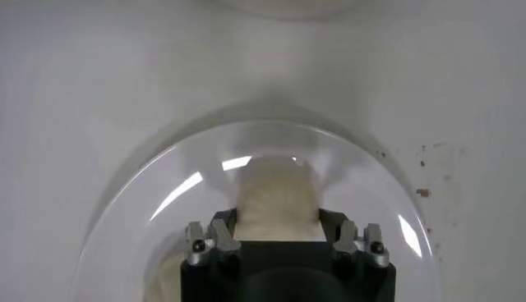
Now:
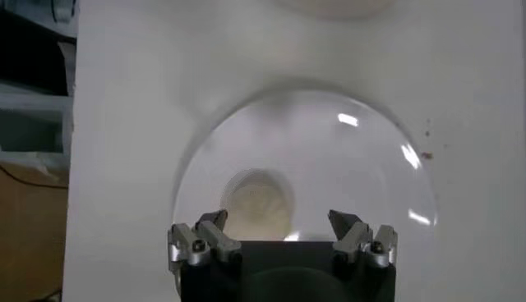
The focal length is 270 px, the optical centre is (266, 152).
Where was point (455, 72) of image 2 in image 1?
[454, 82]
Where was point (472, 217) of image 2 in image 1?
[486, 270]
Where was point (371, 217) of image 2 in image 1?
hidden
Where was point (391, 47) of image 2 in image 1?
[369, 54]
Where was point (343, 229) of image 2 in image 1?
on the gripper
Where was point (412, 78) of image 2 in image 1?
[399, 93]
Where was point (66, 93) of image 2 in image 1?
hidden
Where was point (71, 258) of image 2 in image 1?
out of view
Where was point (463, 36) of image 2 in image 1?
[463, 35]
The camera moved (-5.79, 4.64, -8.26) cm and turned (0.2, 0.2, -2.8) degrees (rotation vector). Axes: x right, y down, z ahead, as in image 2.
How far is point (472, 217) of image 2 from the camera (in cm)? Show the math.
In image 1: (486, 270)
Lens distortion: small
Without the rotation = (486, 270) rotated by (-0.2, -0.2, 2.8) degrees = (479, 281)
Shift in y = 281 - 217 = 64 px
Pixels from centre = 281 - 152 = 129 px
Depth = (focal length * move down - pixels from centre * move ahead) / shift = (270 * 4.64 - 129 * (-8.26)) / 64 = (1252.8 - (-1065.54)) / 64 = 2318.34 / 64 = 36.2 cm
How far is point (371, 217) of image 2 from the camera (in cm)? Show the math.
In image 1: hidden, so can't triangulate
Depth ≈ 34.3 cm
